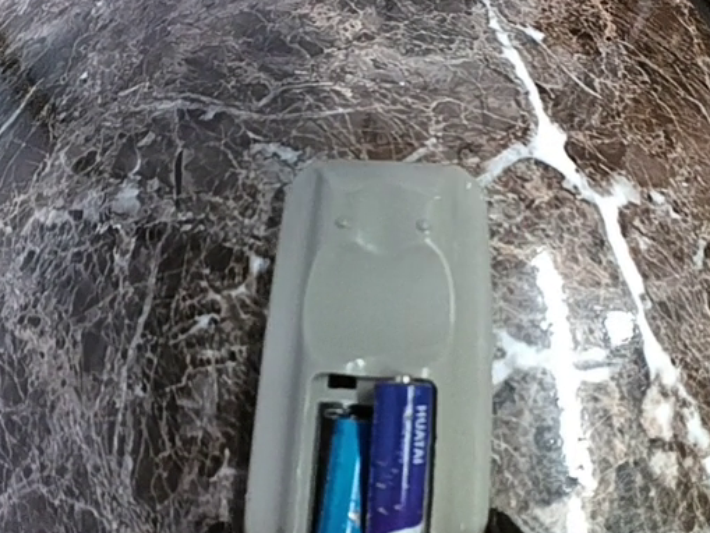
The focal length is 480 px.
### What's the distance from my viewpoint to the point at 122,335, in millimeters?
about 119 mm

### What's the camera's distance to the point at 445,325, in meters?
about 0.094 m

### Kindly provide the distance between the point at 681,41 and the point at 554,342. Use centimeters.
about 15.9 cm

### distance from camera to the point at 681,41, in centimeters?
about 16.1 cm

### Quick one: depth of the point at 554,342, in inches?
about 4.4 in

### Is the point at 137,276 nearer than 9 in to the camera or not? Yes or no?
yes

